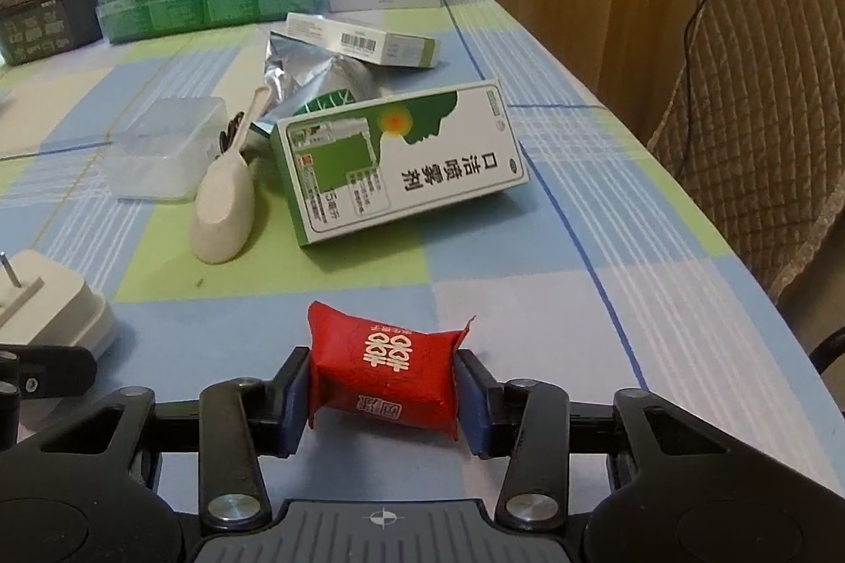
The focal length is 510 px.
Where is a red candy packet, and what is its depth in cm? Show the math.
Location: (384, 374)
Edges: (375, 418), (389, 324)
Size in pixels = √((389 - 375)² + (418 - 324)²) = 95 px
Real size ≈ 2.6 cm
Depth = focal length · real size / size in pixels = 510 · 2.6 / 95 = 14.0 cm
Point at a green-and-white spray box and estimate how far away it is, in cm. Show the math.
Location: (397, 160)
Edges: (382, 99), (415, 214)
Size in pixels = √((415 - 382)² + (214 - 99)²) = 120 px
Real size ≈ 5.5 cm
Depth = focal length · real size / size in pixels = 510 · 5.5 / 120 = 23.4 cm
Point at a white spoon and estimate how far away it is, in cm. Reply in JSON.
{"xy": [224, 204], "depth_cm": 23.5}
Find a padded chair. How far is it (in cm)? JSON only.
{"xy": [805, 96], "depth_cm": 47.0}
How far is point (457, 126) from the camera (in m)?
0.235
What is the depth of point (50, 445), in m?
0.065
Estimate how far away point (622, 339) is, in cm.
18.7
